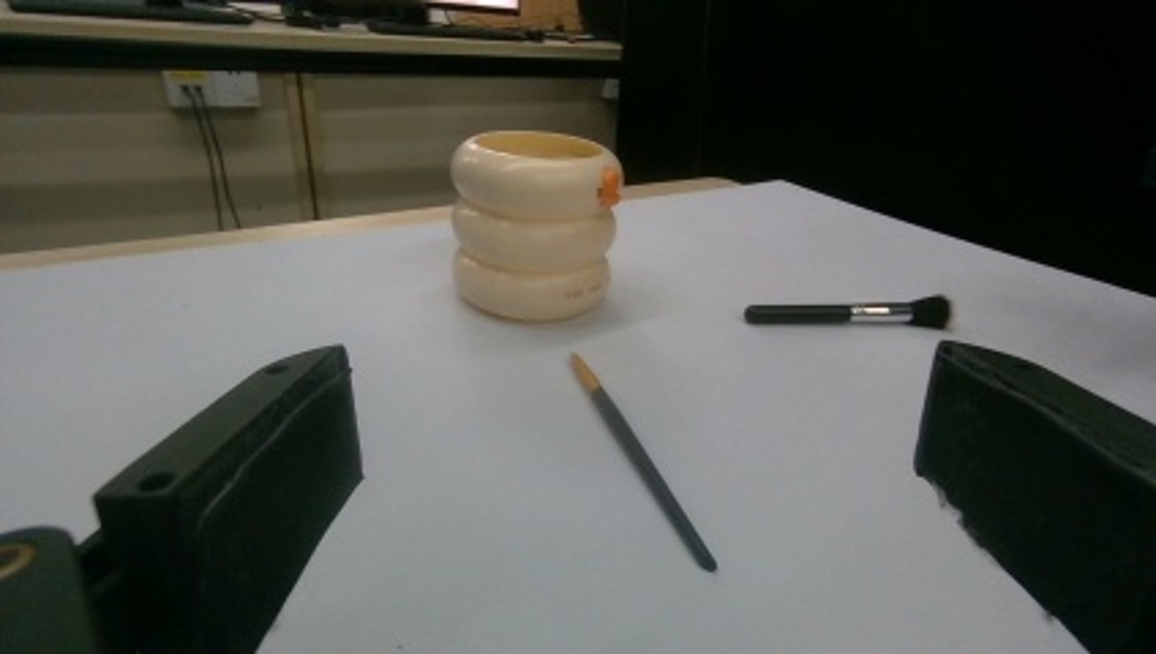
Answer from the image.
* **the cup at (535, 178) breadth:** 9.5 centimeters.
